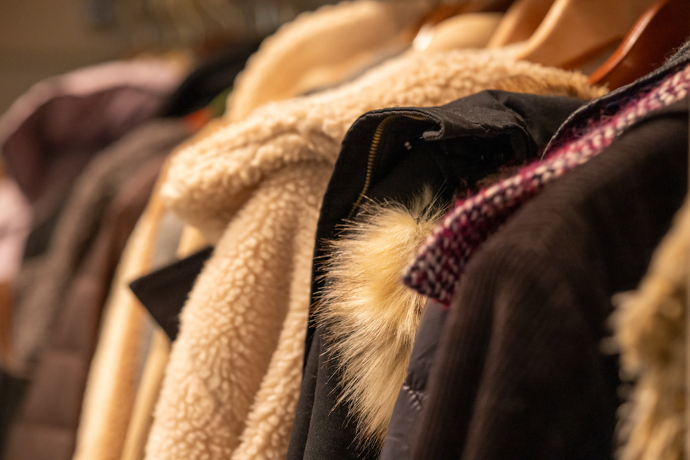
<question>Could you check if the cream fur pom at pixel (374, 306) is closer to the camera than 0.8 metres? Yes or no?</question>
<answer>Yes</answer>
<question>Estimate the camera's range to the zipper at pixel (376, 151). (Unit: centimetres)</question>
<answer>44.8 centimetres</answer>
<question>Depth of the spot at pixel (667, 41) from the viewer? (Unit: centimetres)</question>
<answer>54.0 centimetres</answer>
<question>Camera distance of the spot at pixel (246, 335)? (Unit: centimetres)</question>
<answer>50.0 centimetres</answer>
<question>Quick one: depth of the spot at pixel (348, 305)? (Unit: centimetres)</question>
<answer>42.8 centimetres</answer>
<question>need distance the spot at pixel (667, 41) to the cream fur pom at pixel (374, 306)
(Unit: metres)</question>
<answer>0.333 metres</answer>
